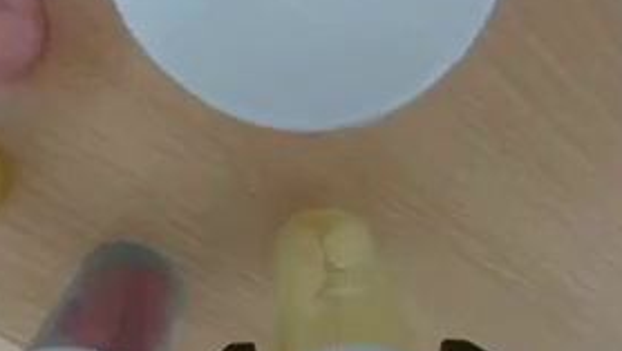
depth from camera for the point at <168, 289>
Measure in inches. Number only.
6.0
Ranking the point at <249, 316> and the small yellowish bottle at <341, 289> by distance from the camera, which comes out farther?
point at <249, 316>
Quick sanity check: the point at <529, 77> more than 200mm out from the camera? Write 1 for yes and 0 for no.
0
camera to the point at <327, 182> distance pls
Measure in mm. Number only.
153
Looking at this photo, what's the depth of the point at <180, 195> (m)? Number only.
0.150
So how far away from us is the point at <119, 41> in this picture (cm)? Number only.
14.3
